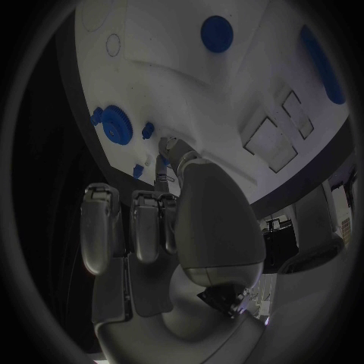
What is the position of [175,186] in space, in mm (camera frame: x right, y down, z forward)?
(-10, 10, 240)

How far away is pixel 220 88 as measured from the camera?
7.4cm

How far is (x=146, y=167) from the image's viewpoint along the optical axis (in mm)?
224

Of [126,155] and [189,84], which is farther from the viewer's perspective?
[126,155]

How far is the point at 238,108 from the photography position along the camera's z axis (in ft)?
0.30

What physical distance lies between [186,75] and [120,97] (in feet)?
0.32

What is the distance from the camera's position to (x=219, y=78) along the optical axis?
0.223 ft

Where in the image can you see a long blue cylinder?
(321,64)

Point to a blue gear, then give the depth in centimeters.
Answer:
[117,123], 13.2 centimeters

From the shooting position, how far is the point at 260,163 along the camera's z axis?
0.13 m

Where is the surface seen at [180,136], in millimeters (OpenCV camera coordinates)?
(0, -52, 138)

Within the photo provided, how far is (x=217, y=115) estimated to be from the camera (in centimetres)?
10.5

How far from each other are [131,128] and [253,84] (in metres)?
0.17

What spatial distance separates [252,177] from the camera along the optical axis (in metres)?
0.15

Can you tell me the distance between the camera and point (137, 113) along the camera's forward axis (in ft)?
0.42

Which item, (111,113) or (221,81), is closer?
(221,81)

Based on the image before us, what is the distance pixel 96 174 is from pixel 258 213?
836 millimetres

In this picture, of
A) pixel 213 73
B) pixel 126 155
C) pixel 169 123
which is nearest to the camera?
pixel 213 73
